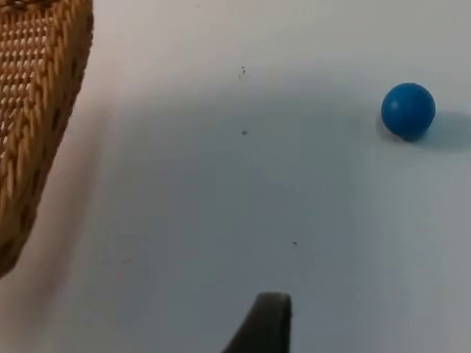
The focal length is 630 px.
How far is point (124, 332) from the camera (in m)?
0.426
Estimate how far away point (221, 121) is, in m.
0.549
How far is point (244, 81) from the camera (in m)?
0.581
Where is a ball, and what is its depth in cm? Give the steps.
Location: (408, 110)
Opposite edges: (393, 134), (422, 86)
Apparent size = sqrt((422 - 393)^2 + (134 - 86)^2) = 56 px
Real size ≈ 4.4 cm
Distance from the camera = focal length * real size / apparent size = 630 * 4.4 / 56 = 49.5 cm
